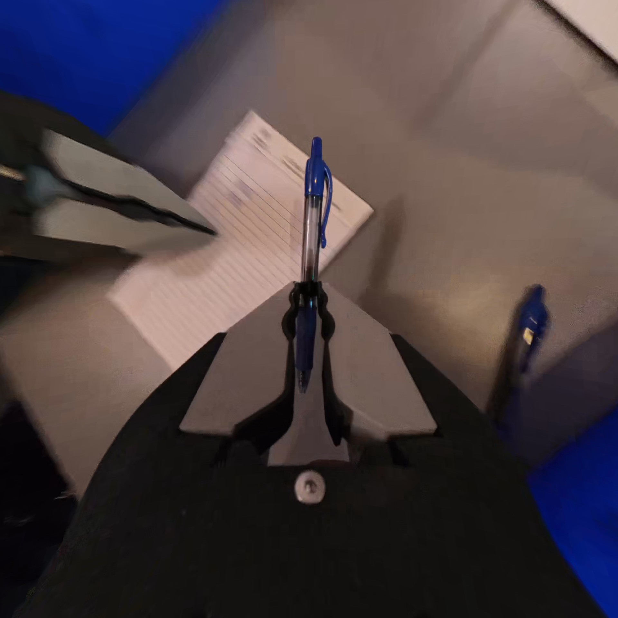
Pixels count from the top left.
Work out how far the blue pen at x=312, y=214 is from the camera's viewpoint. (in centimetres)
about 14.0 centimeters
Work out how far the notepad at x=234, y=267 is from the camera's viewpoint. (in centimetres)
about 21.5 centimeters
Work out how far the blue folder at x=585, y=485 is from the camera's viewpoint. (in centimetres)
about 12.9 centimeters
Work out how far pixel x=13, y=466 is from the camera's viewpoint. (in centimetres)
about 31.5 centimeters
Work out how far pixel x=122, y=62 is from the camera's viewpoint. (in centimetres)
about 21.6 centimeters
Work out how far pixel x=303, y=241 is from the camera's viewpoint. (in centimetres)
about 14.4 centimeters
Tell me the distance between the notepad at x=234, y=267 and the blue folder at x=585, y=485. (in centimetres)
about 24.9 centimeters
